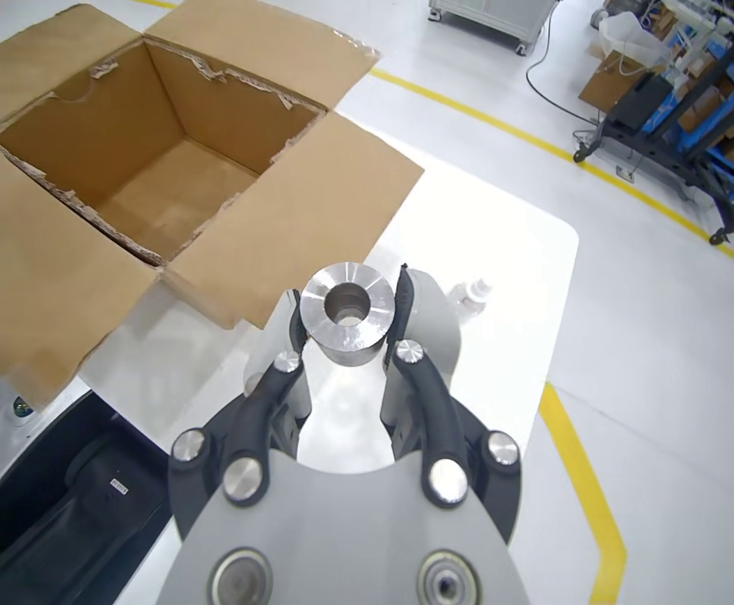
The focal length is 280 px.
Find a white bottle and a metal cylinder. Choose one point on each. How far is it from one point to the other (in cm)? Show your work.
White bottle: pixel (467, 299), depth ≈ 26.8 cm
Metal cylinder: pixel (347, 303), depth ≈ 11.7 cm
Gap across the image ≈ 11.4 cm
Depth gap = 26.8 - 11.7 = 15.1 cm
Distance = √(gap across the image² + depth gap²) = √(11.4² + 15.1²) = 18.9 cm
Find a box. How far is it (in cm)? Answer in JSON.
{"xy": [192, 154], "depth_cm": 44.9}
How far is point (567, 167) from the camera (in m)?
1.521
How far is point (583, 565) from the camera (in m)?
0.719
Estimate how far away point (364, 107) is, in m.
1.622
